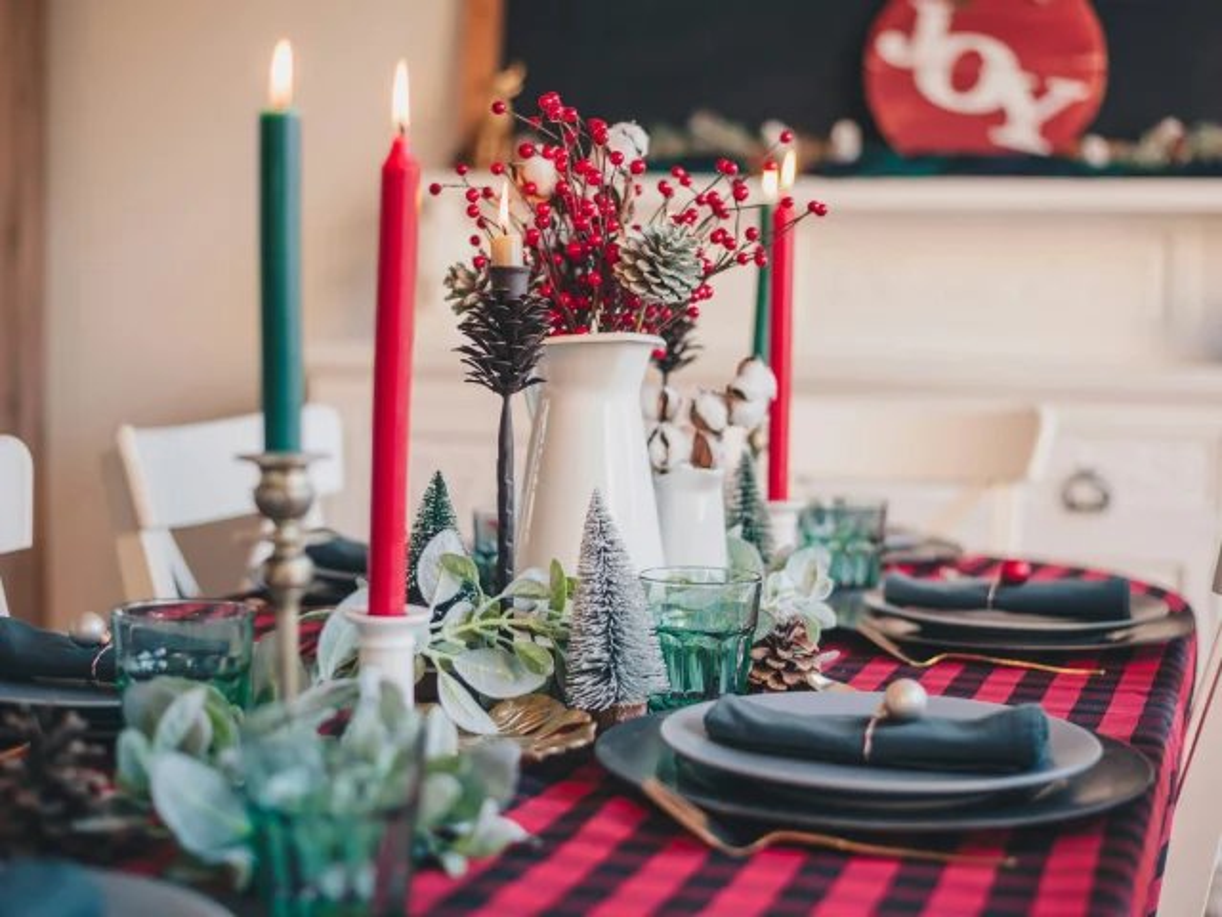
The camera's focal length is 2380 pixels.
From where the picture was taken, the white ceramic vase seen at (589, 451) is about 1.67 m away.
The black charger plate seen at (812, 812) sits 1.33 m from the camera.
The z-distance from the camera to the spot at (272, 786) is 1.12 m.
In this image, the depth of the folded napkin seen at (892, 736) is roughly 1.36 m.
